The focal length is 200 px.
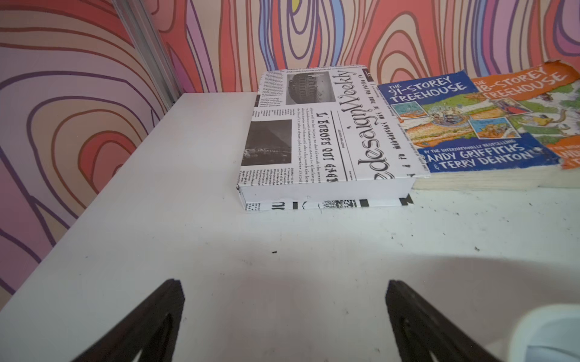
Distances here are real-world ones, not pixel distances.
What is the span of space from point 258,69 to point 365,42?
0.662ft

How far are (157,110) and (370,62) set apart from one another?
1.396 feet

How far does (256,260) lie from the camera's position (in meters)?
0.186

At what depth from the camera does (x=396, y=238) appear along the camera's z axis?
0.192m

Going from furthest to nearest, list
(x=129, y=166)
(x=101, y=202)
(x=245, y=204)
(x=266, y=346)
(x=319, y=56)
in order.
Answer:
(x=319, y=56)
(x=129, y=166)
(x=101, y=202)
(x=245, y=204)
(x=266, y=346)

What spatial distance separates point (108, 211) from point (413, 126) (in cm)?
38.1

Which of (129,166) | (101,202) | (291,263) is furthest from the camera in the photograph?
(129,166)

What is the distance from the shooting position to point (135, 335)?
0.213 feet

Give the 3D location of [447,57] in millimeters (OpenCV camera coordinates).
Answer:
(280, -203, 363)

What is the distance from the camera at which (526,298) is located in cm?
15.5

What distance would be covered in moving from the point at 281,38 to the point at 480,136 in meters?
0.329

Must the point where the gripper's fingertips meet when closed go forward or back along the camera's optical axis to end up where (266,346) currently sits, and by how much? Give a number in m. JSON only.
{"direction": "forward", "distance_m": 0.051}

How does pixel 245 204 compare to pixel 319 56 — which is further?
pixel 319 56

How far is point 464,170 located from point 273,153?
0.638ft

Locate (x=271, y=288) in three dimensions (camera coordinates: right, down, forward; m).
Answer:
(-0.016, 0.087, 0.171)

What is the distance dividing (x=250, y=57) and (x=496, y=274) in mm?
440

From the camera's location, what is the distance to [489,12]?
322 millimetres

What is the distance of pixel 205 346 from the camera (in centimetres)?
14.8

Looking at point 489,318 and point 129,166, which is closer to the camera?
point 489,318

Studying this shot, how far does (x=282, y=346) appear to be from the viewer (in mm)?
146

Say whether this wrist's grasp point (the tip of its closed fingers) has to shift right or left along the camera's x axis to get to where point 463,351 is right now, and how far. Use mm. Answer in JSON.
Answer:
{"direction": "right", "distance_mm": 51}

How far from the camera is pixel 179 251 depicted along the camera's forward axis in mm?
195

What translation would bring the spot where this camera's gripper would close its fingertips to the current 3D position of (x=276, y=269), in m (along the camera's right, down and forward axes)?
(-0.013, 0.026, 0.085)

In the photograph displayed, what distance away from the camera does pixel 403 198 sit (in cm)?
21.6

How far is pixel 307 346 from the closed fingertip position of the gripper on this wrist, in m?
0.080

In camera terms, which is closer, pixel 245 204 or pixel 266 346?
pixel 266 346

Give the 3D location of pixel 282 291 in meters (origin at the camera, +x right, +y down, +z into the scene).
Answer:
(-0.007, 0.089, 0.168)
